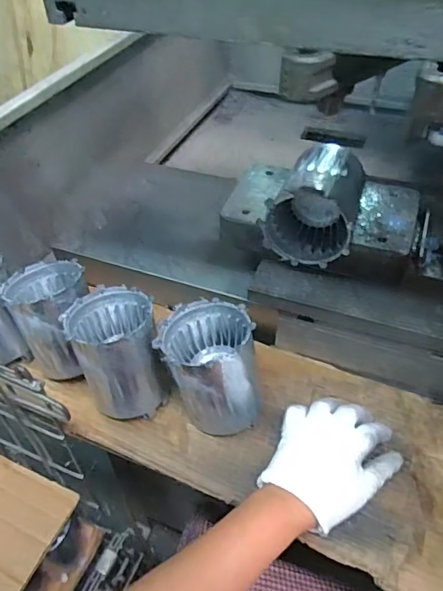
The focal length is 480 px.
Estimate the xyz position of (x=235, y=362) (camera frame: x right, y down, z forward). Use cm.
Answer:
(1.3, 6.3, 45.5)

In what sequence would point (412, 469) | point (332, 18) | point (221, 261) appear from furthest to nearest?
point (221, 261) → point (412, 469) → point (332, 18)

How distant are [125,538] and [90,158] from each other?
0.61m

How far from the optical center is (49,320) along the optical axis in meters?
0.51

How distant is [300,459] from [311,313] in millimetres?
162

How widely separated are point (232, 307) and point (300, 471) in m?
0.17

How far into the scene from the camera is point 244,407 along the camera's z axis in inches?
19.63

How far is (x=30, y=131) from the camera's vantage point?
0.65 metres

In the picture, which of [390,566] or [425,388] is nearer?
[390,566]

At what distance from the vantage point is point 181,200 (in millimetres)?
738

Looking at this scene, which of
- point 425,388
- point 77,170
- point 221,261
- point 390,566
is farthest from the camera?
point 77,170

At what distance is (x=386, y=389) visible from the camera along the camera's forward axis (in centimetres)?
56.1

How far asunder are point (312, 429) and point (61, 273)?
33.9 cm

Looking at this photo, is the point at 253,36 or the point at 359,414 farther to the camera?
the point at 359,414

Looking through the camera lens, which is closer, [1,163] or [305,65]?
[305,65]

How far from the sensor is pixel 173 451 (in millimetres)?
502

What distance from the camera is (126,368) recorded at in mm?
490

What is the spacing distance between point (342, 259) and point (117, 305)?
9.96 inches

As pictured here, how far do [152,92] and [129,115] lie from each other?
0.262 ft

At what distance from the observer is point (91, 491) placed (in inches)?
49.19

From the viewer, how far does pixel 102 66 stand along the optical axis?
2.421ft

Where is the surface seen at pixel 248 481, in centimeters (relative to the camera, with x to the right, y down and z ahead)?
(2.6, 18.9, 48.8)

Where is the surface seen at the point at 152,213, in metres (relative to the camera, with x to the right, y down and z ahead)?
(-0.105, -0.124, 0.720)
